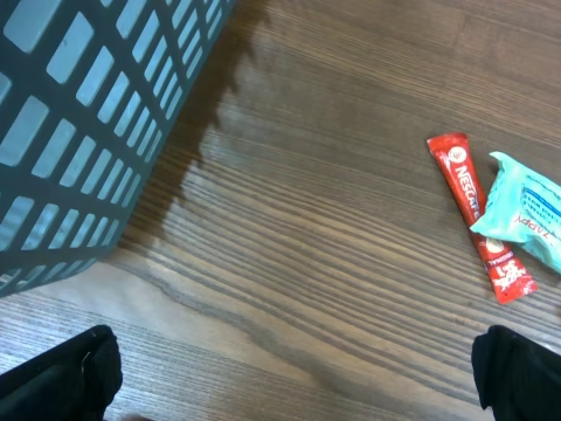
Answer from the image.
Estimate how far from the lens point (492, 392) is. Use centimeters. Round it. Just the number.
9
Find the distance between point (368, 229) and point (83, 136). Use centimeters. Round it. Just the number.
22
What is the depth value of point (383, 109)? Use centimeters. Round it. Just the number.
34
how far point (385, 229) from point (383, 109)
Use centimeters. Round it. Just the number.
11
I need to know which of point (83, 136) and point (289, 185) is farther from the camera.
point (289, 185)
